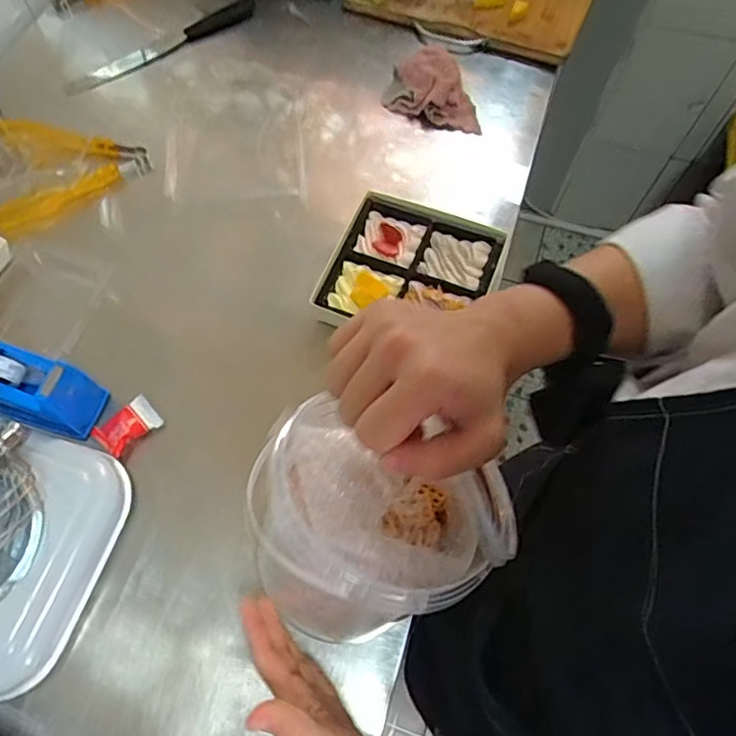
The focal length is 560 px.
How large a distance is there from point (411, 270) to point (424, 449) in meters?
0.39

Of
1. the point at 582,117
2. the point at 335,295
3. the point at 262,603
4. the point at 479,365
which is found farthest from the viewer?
the point at 582,117

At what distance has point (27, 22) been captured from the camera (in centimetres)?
84.9

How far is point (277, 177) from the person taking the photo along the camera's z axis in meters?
0.72

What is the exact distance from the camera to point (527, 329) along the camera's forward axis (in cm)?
31.6

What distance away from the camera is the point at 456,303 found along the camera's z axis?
0.62m

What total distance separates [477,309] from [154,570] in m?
0.40

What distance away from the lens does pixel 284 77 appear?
0.79 metres

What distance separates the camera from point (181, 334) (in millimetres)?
660

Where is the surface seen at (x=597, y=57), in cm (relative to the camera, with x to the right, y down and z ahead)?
(47.1, -64.1, 119.2)

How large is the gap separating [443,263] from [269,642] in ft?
1.41

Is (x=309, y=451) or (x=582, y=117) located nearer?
(x=309, y=451)

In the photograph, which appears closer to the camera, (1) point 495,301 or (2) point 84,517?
(1) point 495,301

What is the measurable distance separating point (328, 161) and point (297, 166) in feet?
0.14

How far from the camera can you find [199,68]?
0.80 metres

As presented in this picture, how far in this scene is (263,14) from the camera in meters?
0.87

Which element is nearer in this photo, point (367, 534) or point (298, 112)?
point (367, 534)

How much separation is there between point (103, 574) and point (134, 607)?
4.5cm

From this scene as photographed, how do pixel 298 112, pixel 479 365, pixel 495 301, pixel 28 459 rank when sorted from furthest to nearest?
pixel 298 112 > pixel 28 459 > pixel 495 301 > pixel 479 365

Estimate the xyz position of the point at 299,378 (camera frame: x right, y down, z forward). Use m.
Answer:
(-0.078, 0.012, 0.632)

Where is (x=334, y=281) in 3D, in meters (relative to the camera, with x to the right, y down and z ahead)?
(-0.039, -0.098, 0.637)

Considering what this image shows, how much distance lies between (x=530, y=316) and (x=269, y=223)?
45.6 centimetres

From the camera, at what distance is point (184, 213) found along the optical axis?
2.300 feet
